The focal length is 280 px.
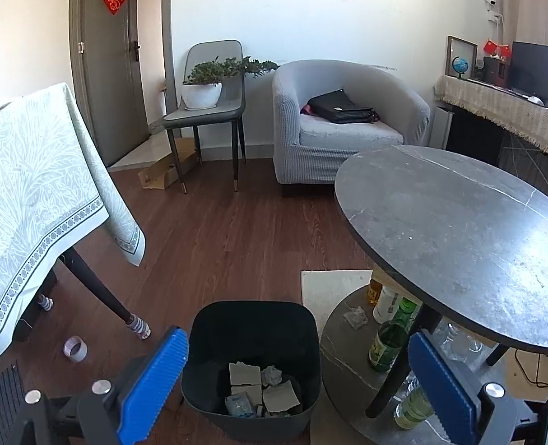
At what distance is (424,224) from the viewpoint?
0.913ft

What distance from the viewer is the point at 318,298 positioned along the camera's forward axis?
85.6 centimetres

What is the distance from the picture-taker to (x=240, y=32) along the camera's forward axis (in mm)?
1416

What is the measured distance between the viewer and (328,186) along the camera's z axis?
4.899 feet

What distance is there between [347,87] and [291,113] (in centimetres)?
62.2

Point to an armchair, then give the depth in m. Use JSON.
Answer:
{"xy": [344, 124], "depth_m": 1.234}

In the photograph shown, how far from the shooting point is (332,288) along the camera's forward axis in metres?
0.885

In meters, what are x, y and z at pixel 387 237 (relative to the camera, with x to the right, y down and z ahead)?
(0.113, 0.014, 0.261)

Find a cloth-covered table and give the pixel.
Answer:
[5, 224]

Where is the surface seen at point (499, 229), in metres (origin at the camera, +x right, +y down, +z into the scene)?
(0.286, 0.001, 0.267)

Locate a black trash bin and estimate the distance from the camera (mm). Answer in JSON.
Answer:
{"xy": [253, 350], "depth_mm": 596}

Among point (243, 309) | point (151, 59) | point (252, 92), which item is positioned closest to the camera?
point (243, 309)

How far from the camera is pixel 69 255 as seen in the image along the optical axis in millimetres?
500

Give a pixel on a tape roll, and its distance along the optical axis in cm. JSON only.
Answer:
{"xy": [75, 348], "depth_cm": 66.7}

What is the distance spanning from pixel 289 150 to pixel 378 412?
103.9 centimetres

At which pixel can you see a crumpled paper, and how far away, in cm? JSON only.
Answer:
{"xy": [355, 316], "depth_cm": 63.1}

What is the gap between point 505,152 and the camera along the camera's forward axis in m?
1.349

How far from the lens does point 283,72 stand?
123.7 centimetres

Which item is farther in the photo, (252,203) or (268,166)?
(268,166)

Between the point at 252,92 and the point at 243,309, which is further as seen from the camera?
the point at 252,92

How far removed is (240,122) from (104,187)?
1.291 m

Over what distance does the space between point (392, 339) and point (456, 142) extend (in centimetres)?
152.1

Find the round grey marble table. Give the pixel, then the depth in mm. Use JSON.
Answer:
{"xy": [470, 242], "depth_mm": 250}
